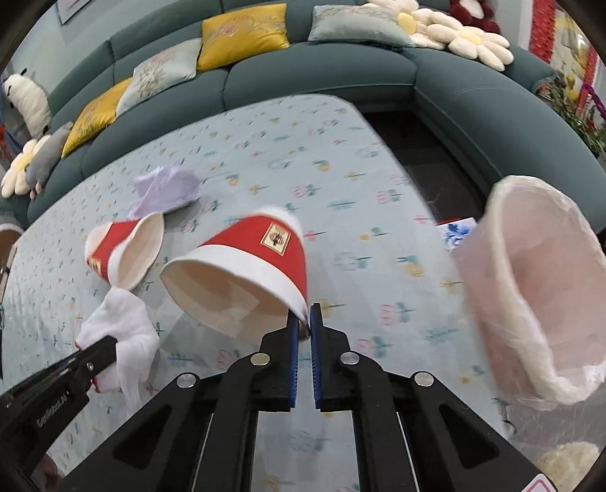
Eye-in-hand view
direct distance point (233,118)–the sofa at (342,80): 53.2cm
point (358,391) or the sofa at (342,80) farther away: the sofa at (342,80)
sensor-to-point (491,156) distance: 42.5cm
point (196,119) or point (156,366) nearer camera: point (156,366)
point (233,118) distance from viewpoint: 34.5cm
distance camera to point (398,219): 19.5cm
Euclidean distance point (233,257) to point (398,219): 14.7cm
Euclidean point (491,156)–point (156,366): 72.7cm
